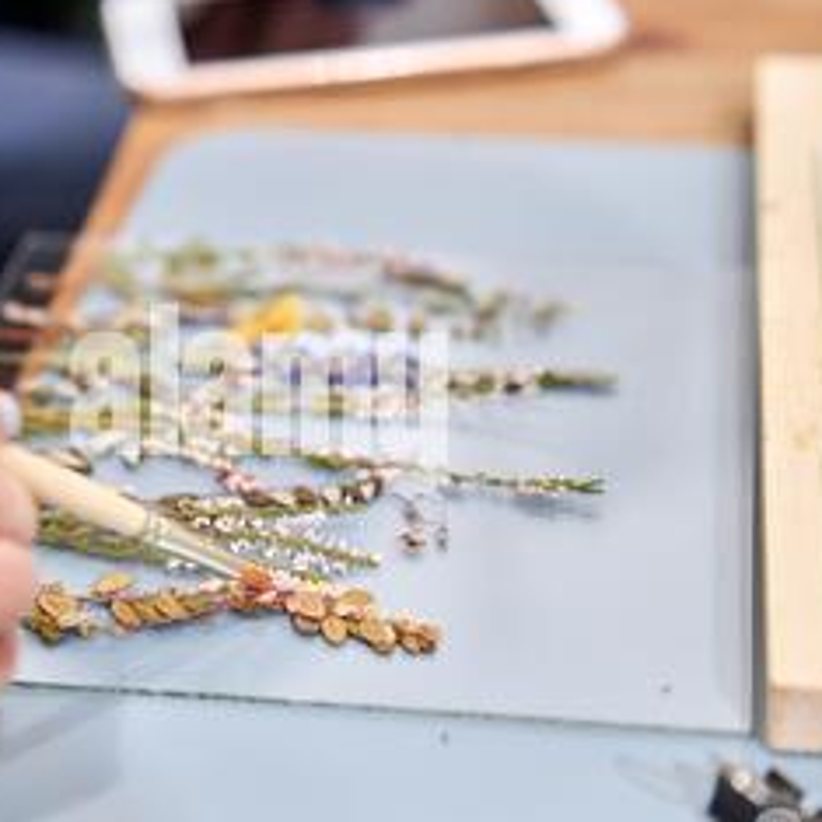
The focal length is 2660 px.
What distance separates the phone screen @ (358, 15) from the camera (inches)? -> 31.6 inches
What distance separates the white smartphone @ (362, 26) from the camera (inches)? -> 31.4 inches
What distance separates the surface at (411, 519) from the camera (inches)? -> 22.1 inches
What distance separates the surface at (466, 466) from the camera (inches)? -> 22.7 inches
